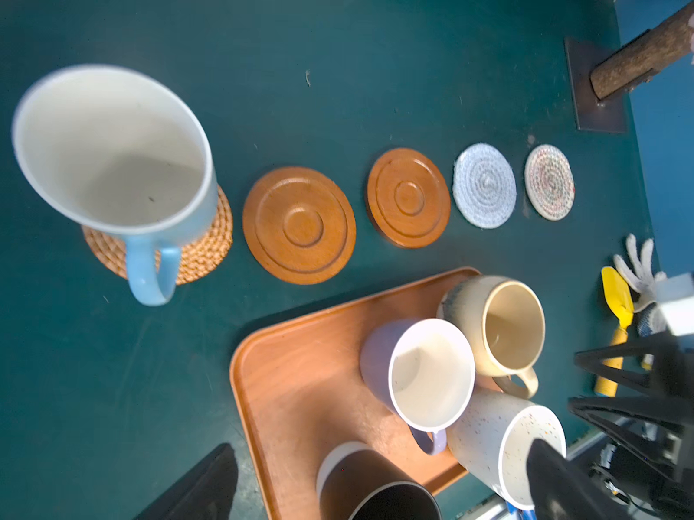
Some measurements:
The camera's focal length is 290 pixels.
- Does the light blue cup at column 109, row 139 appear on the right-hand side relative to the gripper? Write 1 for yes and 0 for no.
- 0
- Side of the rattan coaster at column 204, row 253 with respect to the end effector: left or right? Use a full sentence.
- Measured against the claw, the rattan coaster at column 204, row 253 lies left.
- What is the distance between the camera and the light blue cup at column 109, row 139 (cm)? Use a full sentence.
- The photo places the light blue cup at column 109, row 139 at a depth of 17.6 cm.
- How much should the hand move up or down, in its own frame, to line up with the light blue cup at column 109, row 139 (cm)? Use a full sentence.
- According to the wrist camera, the light blue cup at column 109, row 139 sits relative to the claw's center line at 7.5 cm up.
